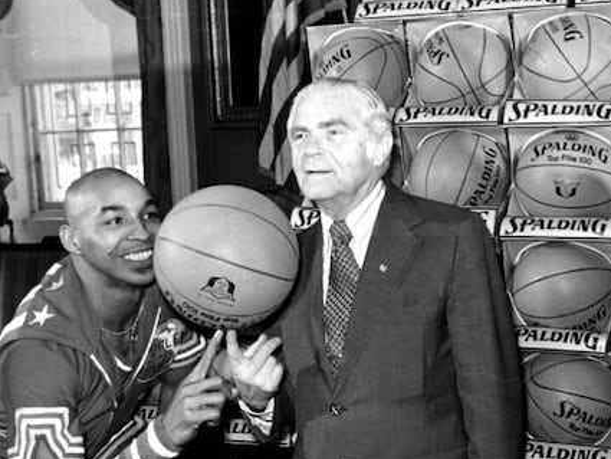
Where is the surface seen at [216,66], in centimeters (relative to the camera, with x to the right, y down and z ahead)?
(-57, -105, 667)

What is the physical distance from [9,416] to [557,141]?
1.94 m

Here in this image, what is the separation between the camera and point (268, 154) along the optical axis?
4.83 metres

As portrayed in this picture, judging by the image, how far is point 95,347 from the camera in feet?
8.30

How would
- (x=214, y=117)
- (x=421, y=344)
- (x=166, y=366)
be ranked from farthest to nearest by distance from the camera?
(x=214, y=117)
(x=166, y=366)
(x=421, y=344)

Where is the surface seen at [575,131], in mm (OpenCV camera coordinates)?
(880, -318, 3390)

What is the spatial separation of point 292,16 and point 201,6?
2.04 metres

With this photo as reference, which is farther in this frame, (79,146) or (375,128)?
(79,146)

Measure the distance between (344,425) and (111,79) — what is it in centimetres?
551

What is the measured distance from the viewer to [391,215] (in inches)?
91.1

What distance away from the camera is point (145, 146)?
693 centimetres

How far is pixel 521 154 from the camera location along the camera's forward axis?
3.48 metres

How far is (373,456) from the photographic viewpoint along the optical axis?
2.26m

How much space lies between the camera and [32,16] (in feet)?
24.6

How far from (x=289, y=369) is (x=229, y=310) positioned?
20 centimetres

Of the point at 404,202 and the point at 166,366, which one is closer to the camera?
the point at 404,202

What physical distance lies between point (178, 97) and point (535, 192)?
12.7 ft

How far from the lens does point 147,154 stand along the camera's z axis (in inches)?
273

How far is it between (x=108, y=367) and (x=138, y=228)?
1.16 feet

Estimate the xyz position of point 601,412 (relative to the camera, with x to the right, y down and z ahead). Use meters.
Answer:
(0.97, 0.60, 3.41)

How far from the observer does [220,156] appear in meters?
6.78

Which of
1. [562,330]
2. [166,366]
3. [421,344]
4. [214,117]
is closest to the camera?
[421,344]

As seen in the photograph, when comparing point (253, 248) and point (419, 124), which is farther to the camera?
point (419, 124)
